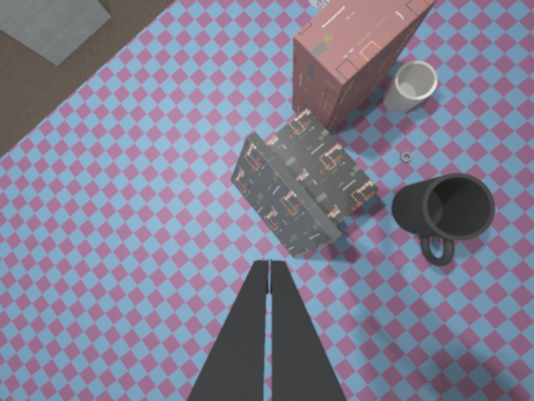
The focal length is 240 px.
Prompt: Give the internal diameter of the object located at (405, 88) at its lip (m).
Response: Approximately 0.04 m

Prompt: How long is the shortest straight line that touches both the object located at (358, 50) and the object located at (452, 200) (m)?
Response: Approximately 0.13 m

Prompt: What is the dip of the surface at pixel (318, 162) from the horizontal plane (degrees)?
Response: Approximately 0°

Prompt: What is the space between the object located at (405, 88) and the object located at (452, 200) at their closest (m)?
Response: Approximately 0.10 m

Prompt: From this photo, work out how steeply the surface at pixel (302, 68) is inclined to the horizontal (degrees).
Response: Approximately 90°

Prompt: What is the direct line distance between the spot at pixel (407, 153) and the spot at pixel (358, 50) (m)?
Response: Approximately 0.19 m

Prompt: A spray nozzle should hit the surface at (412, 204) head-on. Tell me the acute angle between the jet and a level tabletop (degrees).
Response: Approximately 0°

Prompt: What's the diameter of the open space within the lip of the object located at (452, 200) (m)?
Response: Approximately 0.06 m

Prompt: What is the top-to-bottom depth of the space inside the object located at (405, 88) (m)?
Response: Approximately 0.04 m

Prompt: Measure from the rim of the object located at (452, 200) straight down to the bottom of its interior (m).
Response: Approximately 0.08 m

